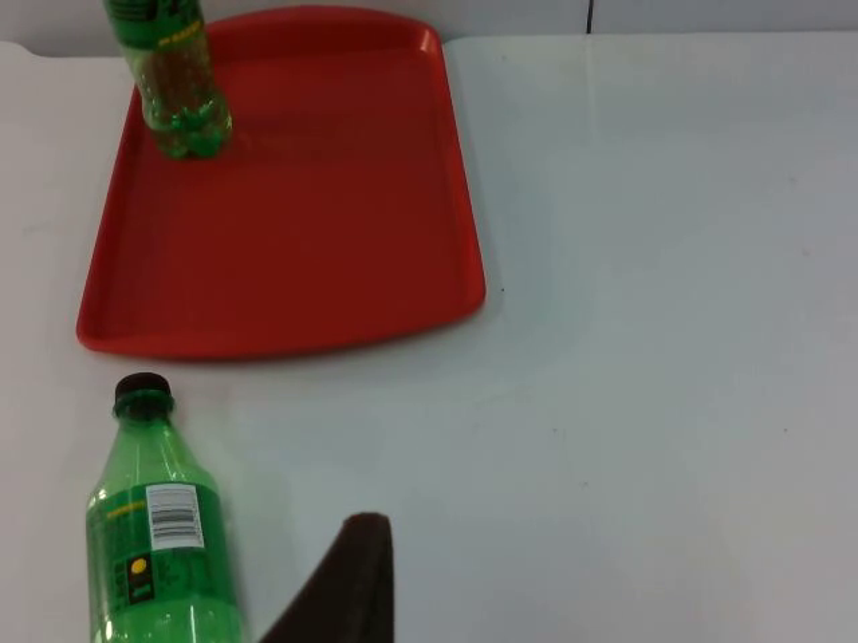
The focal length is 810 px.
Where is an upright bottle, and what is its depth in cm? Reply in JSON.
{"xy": [172, 74], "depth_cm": 58.7}
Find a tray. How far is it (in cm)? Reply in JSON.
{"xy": [309, 228], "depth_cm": 57.8}
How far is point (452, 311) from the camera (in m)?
0.51
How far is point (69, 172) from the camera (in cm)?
63.6
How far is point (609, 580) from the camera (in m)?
0.40
